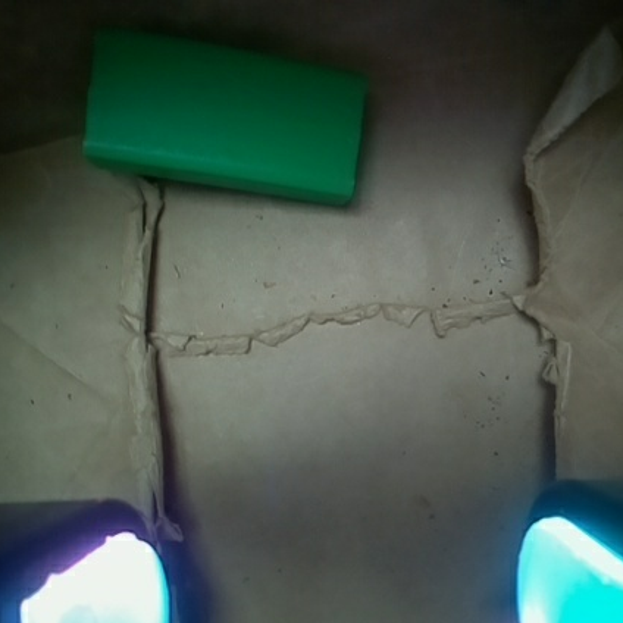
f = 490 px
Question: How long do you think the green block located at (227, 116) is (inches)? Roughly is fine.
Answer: ~3 inches.

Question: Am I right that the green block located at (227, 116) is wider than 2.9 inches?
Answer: No.

